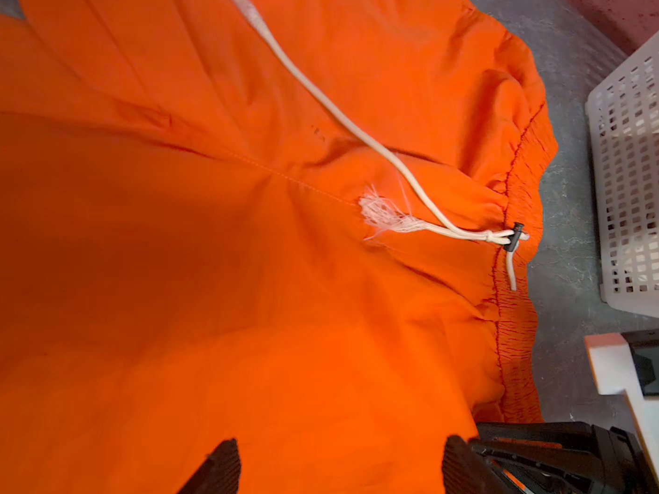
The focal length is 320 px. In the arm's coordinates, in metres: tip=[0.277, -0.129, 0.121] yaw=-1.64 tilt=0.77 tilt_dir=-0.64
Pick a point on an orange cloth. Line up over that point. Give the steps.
Orange cloth: at (152, 297)
Spot straight below the gripper: (254, 395)
Error right in the picture: about -0.057 m
Error up in the picture: about 0.051 m
Picture right, in the arm's axes = (cos(yaw), sin(yaw)) = (cos(-1.64), sin(-1.64)) = (-0.069, -0.998)
Picture up, in the arm's axes = (-sin(yaw), cos(yaw)) = (0.998, -0.069)
Move = error right * picture right + error up * picture up = -0.057 * (-0.069, -0.998) + 0.051 * (0.998, -0.069) = (0.055, 0.053) m
New position = tip + move = (0.277, -0.129) + (0.055, 0.053) = (0.332, -0.076) m
Distance to move = sqrt(0.055^2 + 0.053^2) = 0.076 m
Already lined up (within 0.02 m)? 0.076 >= 0.02, so no
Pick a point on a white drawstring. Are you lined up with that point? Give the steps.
White drawstring: at (396, 221)
Spot straight below the gripper: (254, 395)
Error right in the picture: about 0.100 m
Error up in the picture: about 0.111 m
Picture right, in the arm's axes = (cos(yaw), sin(yaw)) = (cos(-1.64), sin(-1.64)) = (-0.069, -0.998)
Picture up, in the arm's axes = (-sin(yaw), cos(yaw)) = (0.998, -0.069)
Move = error right * picture right + error up * picture up = 0.100 * (-0.069, -0.998) + 0.111 * (0.998, -0.069) = (0.104, -0.107) m
New position = tip + move = (0.277, -0.129) + (0.104, -0.107) = (0.381, -0.236) m
Distance to move = sqrt(0.104^2 + (-0.107)^2) = 0.149 m
Lined up (within 0.02 m)? 0.149 >= 0.02, so no
